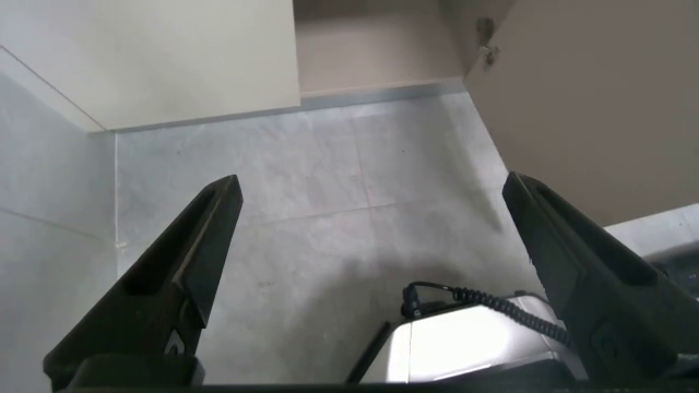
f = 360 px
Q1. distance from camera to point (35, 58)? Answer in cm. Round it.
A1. 50cm.

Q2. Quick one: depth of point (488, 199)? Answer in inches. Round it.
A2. 34in.

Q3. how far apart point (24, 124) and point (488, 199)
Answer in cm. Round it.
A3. 92cm.

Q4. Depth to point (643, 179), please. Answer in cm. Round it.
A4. 44cm.

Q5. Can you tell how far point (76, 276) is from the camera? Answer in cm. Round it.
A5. 62cm.

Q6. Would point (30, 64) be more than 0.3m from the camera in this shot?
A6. Yes.

